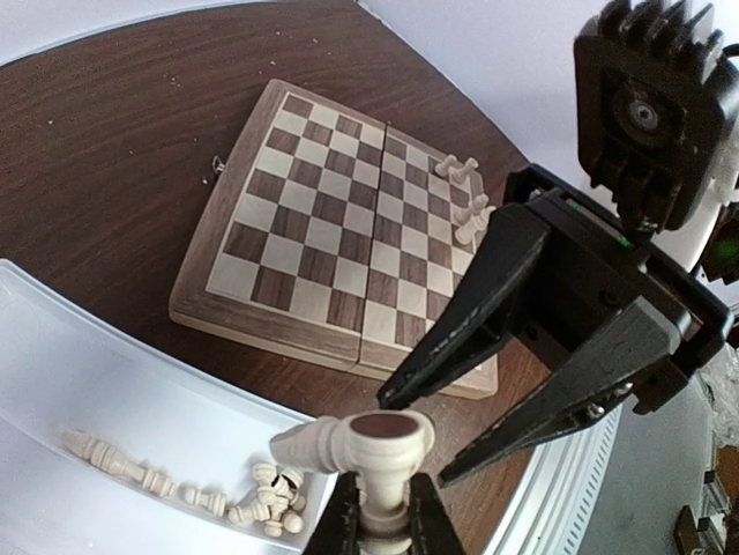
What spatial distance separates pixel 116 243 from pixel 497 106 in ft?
2.147

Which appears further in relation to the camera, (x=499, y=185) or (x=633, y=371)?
(x=499, y=185)

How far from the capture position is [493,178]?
54.6 centimetres

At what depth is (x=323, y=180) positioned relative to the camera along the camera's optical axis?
0.348 metres

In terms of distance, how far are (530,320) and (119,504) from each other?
26.0cm

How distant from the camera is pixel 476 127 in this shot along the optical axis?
1.952 feet

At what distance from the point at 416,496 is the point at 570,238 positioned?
8.9 cm

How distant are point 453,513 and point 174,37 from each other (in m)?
0.607

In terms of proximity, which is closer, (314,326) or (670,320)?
(670,320)

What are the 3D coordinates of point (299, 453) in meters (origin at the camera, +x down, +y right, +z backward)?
(0.052, -0.026, -0.115)

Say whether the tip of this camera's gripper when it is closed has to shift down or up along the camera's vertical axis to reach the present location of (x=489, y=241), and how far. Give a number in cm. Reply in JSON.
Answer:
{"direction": "up", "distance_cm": 6.8}

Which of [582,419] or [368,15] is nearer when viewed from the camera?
[582,419]

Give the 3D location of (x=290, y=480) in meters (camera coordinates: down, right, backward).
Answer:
(0.127, -0.060, -0.233)

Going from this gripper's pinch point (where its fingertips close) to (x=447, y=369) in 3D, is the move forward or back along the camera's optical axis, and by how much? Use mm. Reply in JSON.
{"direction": "forward", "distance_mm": 42}

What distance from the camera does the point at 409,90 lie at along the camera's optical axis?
54.9cm

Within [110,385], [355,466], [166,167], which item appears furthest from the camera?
[166,167]

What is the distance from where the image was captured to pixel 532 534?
1.034 feet

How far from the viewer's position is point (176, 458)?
8.43 inches

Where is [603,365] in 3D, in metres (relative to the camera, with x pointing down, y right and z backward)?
(0.021, 0.061, -0.093)

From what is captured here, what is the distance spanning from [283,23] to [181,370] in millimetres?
528

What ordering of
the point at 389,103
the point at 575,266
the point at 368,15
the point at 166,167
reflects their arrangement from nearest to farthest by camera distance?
the point at 575,266 → the point at 166,167 → the point at 389,103 → the point at 368,15

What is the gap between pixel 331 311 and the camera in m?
0.294

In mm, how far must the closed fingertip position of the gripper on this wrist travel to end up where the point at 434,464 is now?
237

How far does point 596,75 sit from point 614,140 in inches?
0.67

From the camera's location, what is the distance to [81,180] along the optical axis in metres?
0.256

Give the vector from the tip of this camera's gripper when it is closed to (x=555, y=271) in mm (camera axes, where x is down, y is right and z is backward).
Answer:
(-59, 60, -34)

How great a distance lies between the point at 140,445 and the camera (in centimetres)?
20.6
